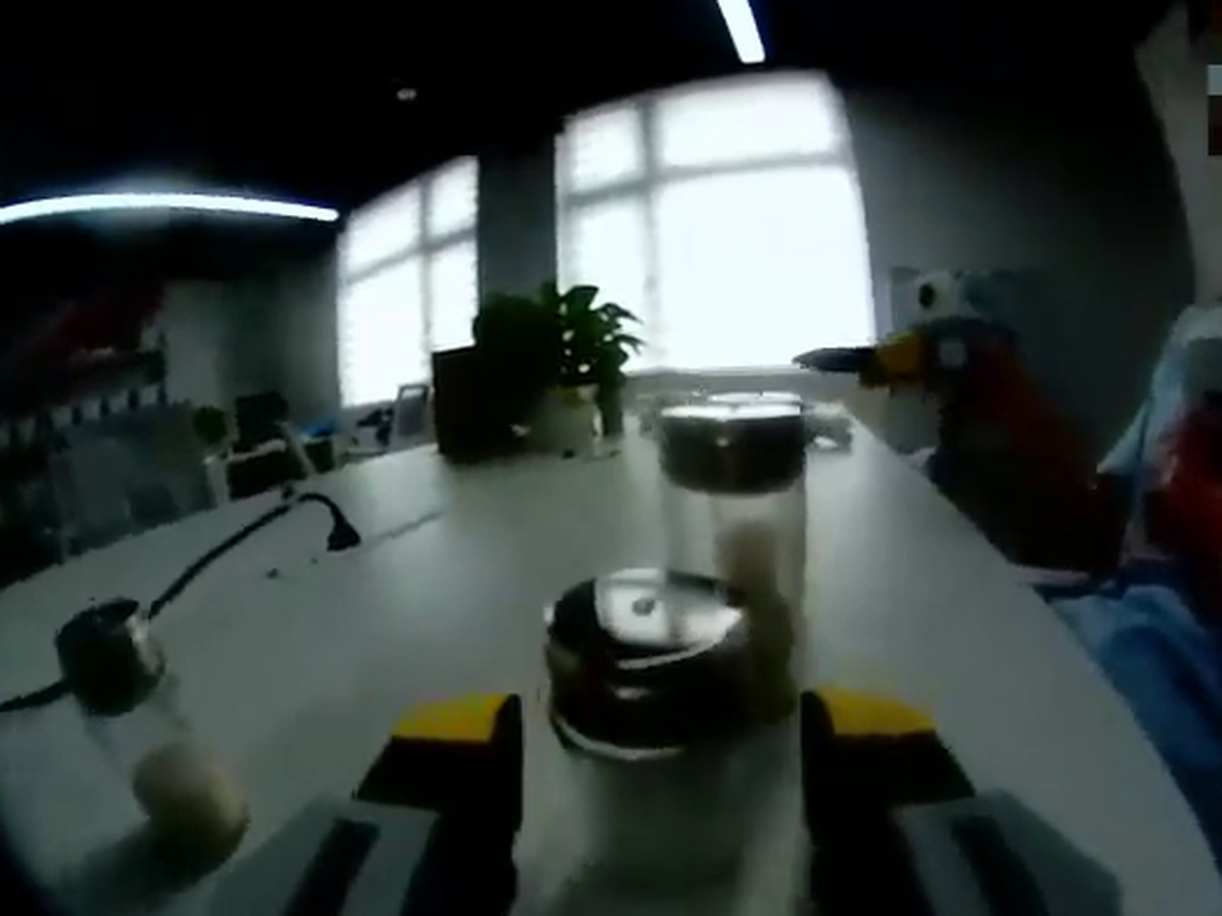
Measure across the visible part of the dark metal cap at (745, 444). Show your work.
True size ≈ 5.1 cm
Edges: (662, 444), (805, 444)
Size in the image = 805 − 662 = 143 px
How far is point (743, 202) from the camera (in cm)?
226.3
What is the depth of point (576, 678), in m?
0.09
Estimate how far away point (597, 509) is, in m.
0.53
